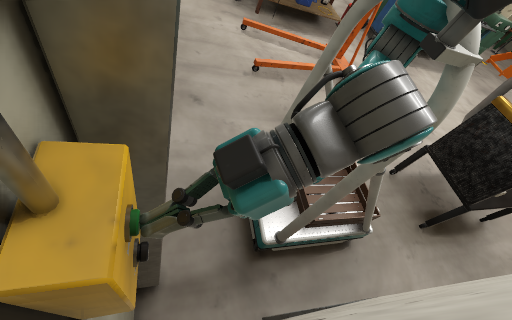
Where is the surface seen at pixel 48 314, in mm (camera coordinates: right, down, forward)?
(-206, 153, 239)

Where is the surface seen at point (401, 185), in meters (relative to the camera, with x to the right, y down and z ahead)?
(1.432, 0.251, 2.378)

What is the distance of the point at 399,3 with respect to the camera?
2.102 feet

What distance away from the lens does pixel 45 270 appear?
0.16 metres

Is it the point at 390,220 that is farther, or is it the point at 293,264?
the point at 390,220

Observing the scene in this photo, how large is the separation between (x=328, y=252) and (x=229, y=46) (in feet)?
7.83

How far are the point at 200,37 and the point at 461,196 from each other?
2.86 metres

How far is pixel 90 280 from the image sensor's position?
0.16 meters

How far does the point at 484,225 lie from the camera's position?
244.5cm

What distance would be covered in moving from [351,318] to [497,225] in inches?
131.14

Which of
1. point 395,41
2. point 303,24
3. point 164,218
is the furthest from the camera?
point 303,24

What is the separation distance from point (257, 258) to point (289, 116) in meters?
0.90

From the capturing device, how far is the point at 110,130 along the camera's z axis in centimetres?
29.3

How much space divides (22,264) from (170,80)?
0.615ft

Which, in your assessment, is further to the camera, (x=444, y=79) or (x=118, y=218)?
(x=444, y=79)

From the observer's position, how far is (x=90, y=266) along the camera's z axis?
0.17 meters

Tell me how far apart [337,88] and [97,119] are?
26.0 cm

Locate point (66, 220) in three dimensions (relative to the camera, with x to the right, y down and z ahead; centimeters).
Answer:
(-13.9, 4.4, 17.7)

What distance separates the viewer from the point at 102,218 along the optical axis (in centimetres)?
18.6

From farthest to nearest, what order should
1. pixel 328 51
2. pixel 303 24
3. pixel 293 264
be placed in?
pixel 303 24 → pixel 293 264 → pixel 328 51

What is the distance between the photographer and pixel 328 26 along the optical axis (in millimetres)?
4148

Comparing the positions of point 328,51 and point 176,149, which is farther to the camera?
point 176,149

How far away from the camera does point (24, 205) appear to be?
174 mm
